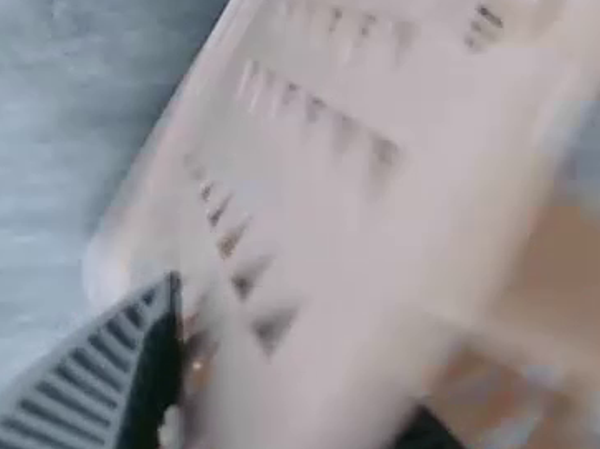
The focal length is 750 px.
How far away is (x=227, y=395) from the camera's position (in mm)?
102

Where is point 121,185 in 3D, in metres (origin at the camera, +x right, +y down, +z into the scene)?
(-0.053, -0.011, 0.221)

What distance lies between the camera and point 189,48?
20.4 cm

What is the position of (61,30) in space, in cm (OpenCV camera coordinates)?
(-6.6, -5.4, 20.2)

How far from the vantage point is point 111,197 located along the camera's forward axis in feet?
0.729

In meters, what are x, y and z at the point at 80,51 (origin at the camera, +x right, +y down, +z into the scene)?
(-0.062, -0.048, 0.205)

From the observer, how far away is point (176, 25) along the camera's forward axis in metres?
0.203

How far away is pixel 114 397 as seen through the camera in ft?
0.326

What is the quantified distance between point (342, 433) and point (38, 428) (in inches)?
1.47

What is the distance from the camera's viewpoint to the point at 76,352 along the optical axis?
0.108 meters

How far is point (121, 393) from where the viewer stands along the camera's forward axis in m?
0.100

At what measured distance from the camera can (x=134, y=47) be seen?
8.06 inches

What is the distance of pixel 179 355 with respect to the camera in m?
0.122
